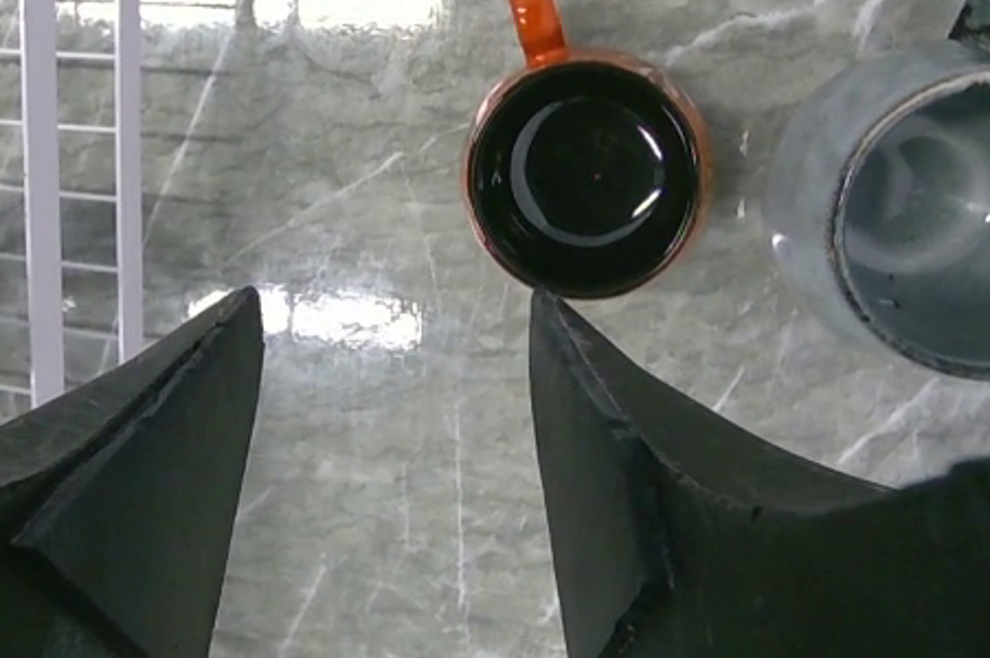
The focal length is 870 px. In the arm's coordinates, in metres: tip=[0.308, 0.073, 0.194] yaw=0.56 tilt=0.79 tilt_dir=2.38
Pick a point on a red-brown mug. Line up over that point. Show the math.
Red-brown mug: at (587, 165)
Going straight down, the gripper lands at: (519, 207)
Offset right in the picture ≈ 0.022 m
Offset up in the picture ≈ 0.014 m
Picture right, in the arm's axes = (cos(yaw), sin(yaw)) = (cos(0.56), sin(0.56)) = (0.847, 0.531)
Picture up, in the arm's axes = (-sin(yaw), cos(yaw)) = (-0.531, 0.847)
Move = offset right * picture right + offset up * picture up = 0.022 * (0.847, 0.531) + 0.014 * (-0.531, 0.847) = (0.011, 0.024) m
Goal = tip + move = (0.308, 0.073) + (0.011, 0.024) = (0.319, 0.097) m
Distance to move = sqrt(0.011^2 + 0.024^2) = 0.026 m
Lined up to begin with (within 0.02 m)? 0.026 >= 0.02, so no
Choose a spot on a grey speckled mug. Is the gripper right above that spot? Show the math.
Grey speckled mug: at (938, 185)
Going straight down, the gripper lands at: (519, 207)
Offset right in the picture ≈ 0.140 m
Offset up in the picture ≈ 0.008 m
Picture right, in the arm's axes = (cos(yaw), sin(yaw)) = (cos(0.56), sin(0.56)) = (0.847, 0.531)
Picture up, in the arm's axes = (-sin(yaw), cos(yaw)) = (-0.531, 0.847)
Move = offset right * picture right + offset up * picture up = 0.140 * (0.847, 0.531) + 0.008 * (-0.531, 0.847) = (0.114, 0.081) m
Goal = tip + move = (0.308, 0.073) + (0.114, 0.081) = (0.422, 0.154) m
Distance to move = sqrt(0.114^2 + 0.081^2) = 0.140 m
Lined up (within 0.02 m)? 0.140 >= 0.02, so no
